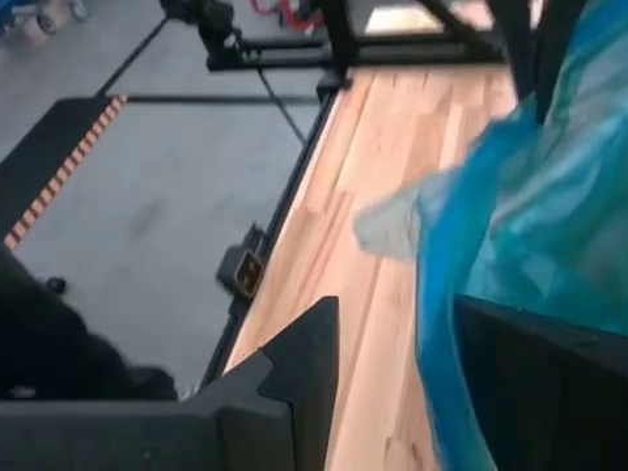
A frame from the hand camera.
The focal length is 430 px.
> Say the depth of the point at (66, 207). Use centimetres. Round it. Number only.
196
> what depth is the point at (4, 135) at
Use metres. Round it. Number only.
2.47
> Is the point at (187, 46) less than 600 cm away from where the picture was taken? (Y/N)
Y
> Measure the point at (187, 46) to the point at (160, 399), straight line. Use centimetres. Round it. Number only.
210
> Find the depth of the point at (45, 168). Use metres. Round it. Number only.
2.14
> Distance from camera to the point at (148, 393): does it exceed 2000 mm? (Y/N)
N
